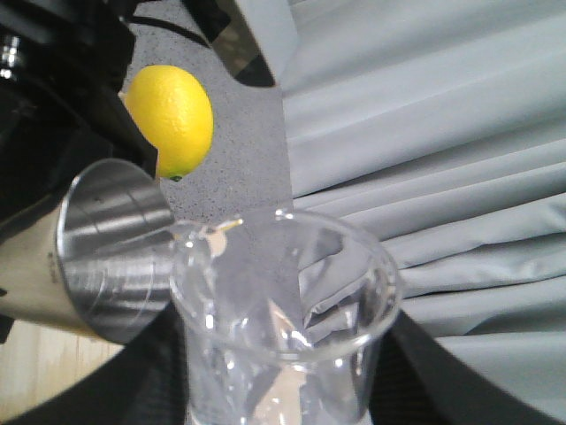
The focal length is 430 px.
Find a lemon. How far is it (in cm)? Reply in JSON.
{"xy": [165, 101], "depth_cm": 30.1}
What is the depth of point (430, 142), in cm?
62.8
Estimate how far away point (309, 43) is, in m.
0.761
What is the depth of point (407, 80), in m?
0.701
